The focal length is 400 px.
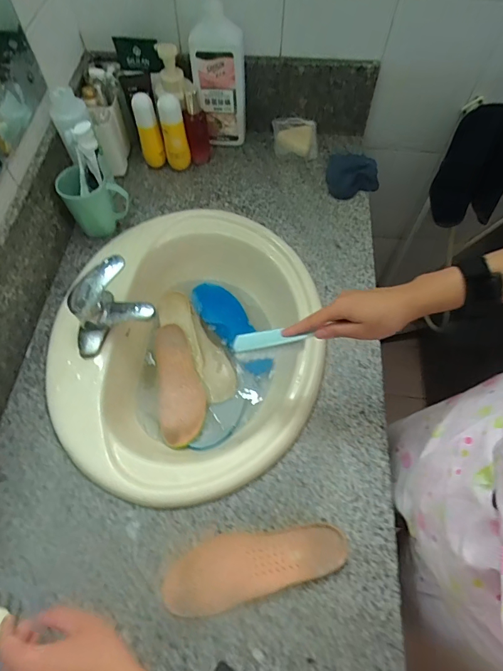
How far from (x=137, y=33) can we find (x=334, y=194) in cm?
47.9

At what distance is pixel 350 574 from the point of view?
1.712 ft

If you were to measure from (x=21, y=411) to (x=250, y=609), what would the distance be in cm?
43.3

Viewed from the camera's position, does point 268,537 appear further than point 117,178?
No

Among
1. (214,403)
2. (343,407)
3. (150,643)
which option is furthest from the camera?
(214,403)

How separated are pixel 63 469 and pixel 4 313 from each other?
0.807ft

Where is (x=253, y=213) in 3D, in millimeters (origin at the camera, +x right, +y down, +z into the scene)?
(3, -238, 788)

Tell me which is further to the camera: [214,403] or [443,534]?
[214,403]

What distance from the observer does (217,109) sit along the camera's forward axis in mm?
795

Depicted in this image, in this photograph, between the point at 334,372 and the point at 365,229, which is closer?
the point at 334,372

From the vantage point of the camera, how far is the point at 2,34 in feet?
2.39

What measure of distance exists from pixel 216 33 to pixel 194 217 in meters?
0.30

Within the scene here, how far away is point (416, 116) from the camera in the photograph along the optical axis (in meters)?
0.93

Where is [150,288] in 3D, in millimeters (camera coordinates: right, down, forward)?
(-208, -96, 834)

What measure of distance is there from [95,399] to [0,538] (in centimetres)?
21.6

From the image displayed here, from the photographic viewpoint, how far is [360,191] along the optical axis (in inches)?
32.00

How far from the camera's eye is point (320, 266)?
2.442 feet

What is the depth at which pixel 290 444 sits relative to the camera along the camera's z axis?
598 mm

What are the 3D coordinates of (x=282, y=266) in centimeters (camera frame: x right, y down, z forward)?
(5.7, -12.7, 74.0)

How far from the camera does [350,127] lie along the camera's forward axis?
870 millimetres

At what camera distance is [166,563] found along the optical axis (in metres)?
0.53

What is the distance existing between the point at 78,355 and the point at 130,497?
0.24 meters

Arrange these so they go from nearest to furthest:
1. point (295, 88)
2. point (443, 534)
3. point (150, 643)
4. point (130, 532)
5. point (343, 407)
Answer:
point (443, 534)
point (150, 643)
point (130, 532)
point (343, 407)
point (295, 88)
